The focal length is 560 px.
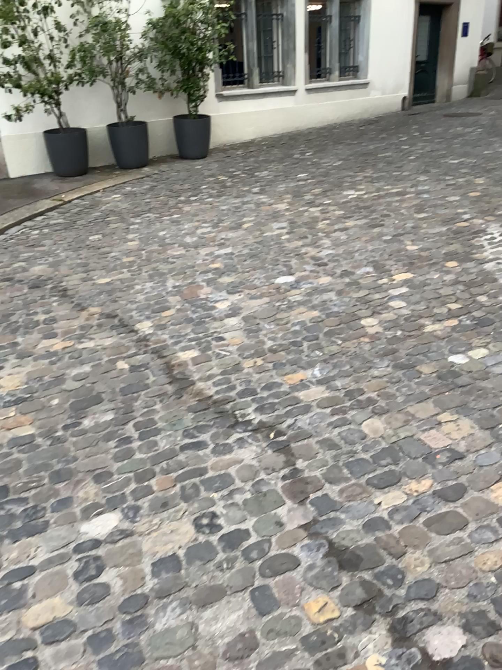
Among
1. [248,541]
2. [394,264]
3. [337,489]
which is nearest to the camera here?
[248,541]

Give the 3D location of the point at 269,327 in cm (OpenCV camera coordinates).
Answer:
(11, 0, 311)

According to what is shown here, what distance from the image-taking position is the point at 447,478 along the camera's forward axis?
196cm

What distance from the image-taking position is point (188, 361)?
286cm

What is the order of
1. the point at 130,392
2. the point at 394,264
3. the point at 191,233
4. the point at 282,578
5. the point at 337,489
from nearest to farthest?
the point at 282,578
the point at 337,489
the point at 130,392
the point at 394,264
the point at 191,233

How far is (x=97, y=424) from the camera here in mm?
2438

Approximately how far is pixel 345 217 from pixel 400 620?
393 centimetres

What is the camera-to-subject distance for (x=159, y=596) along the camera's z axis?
1628 millimetres

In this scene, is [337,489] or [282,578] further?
[337,489]

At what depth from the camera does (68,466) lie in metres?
2.19

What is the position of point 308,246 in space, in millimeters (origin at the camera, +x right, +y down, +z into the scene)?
(451, -627, 4285)

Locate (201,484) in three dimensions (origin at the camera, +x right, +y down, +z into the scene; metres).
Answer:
(-0.18, 0.57, 2.03)

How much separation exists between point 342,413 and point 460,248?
2.14m

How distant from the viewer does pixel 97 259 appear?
174 inches

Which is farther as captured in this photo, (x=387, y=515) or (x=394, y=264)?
(x=394, y=264)

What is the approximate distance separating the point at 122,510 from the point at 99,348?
4.28 ft

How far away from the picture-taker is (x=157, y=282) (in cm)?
386

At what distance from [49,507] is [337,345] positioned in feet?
5.12

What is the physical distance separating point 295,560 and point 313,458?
0.47m

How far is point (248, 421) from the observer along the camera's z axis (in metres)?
2.36

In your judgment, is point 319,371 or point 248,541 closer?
point 248,541

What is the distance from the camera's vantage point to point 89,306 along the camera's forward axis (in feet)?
11.8

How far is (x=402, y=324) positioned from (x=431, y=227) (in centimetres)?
183
